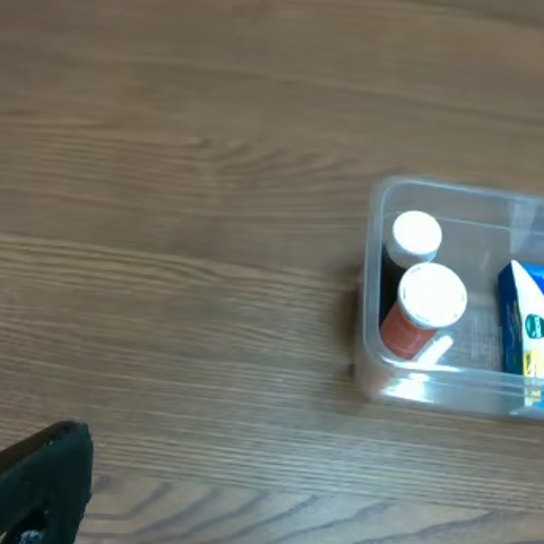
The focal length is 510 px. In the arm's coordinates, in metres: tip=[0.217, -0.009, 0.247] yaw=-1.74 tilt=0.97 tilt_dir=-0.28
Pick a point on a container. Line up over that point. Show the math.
Container: pixel (502, 227)
Where the gripper would land: (264, 520)
Error right in the picture ≈ 0.151 m
Error up in the picture ≈ 0.188 m
Picture right, in the arm's axes = (cos(yaw), sin(yaw)) = (cos(-1.74), sin(-1.74)) = (-0.168, -0.986)
Picture up, in the arm's axes = (-sin(yaw), cos(yaw)) = (0.986, -0.168)
Move = error right × picture right + error up × picture up = 0.151 × (-0.168, -0.986) + 0.188 × (0.986, -0.168) = (0.160, -0.180) m
Goal = tip + move = (0.217, -0.009) + (0.160, -0.180) = (0.377, -0.189) m
Length of the move = √(0.160² + (-0.180)²) = 0.241 m
Lined up before the move (within 0.02 m)? 0.241 ≥ 0.02, so no
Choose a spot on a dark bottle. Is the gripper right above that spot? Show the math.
Dark bottle: pixel (412, 245)
Where the gripper would land: (264, 520)
Error right in the picture ≈ 0.068 m
Error up in the picture ≈ 0.137 m
Picture right, in the arm's axes = (cos(yaw), sin(yaw)) = (cos(-1.74), sin(-1.74)) = (-0.168, -0.986)
Picture up, in the arm's axes = (-sin(yaw), cos(yaw)) = (0.986, -0.168)
Move = error right × picture right + error up × picture up = 0.068 × (-0.168, -0.986) + 0.137 × (0.986, -0.168) = (0.124, -0.090) m
Goal = tip + move = (0.217, -0.009) + (0.124, -0.090) = (0.341, -0.099) m
Length of the move = √(0.124² + (-0.090)²) = 0.153 m
Lined up (within 0.02 m)? 0.153 ≥ 0.02, so no
